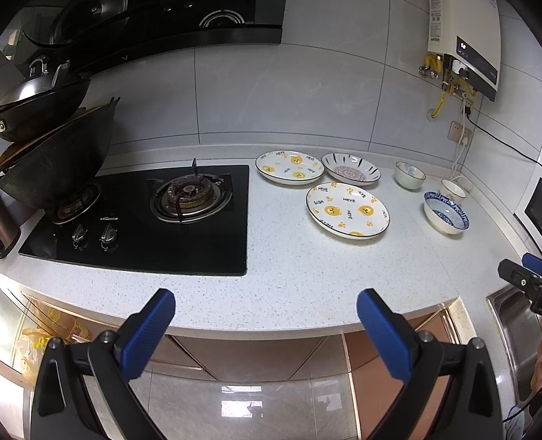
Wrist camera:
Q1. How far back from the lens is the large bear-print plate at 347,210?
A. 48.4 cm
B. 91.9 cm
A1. A.

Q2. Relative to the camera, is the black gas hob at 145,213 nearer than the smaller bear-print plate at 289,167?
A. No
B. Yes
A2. B.

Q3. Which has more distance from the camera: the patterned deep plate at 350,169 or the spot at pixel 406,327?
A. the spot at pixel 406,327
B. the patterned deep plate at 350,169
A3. B.

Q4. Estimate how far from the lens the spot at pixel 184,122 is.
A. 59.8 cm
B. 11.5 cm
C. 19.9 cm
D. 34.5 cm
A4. A.

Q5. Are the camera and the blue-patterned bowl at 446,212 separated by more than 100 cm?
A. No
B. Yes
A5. A.

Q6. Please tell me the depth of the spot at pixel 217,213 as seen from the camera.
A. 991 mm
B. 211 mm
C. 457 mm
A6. C.

